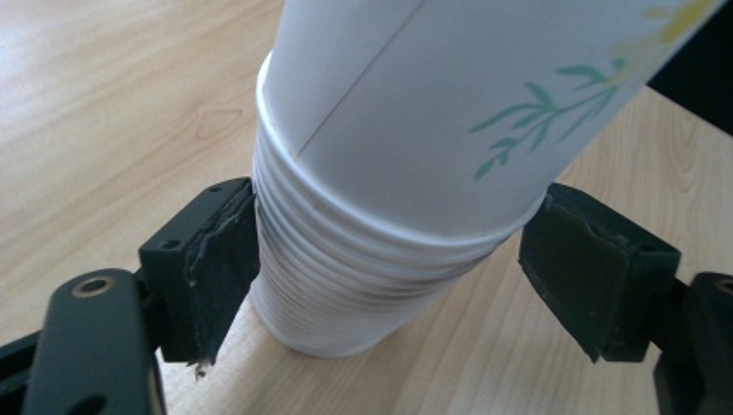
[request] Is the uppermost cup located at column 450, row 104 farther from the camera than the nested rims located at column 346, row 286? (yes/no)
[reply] No.
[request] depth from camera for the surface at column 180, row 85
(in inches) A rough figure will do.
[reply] 8 in.
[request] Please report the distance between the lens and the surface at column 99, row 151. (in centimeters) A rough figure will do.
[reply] 18 cm.
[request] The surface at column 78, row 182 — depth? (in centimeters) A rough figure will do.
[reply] 17 cm.
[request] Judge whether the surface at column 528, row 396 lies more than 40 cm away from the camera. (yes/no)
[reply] No.
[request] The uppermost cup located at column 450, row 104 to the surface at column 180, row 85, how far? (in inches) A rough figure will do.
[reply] 8 in.
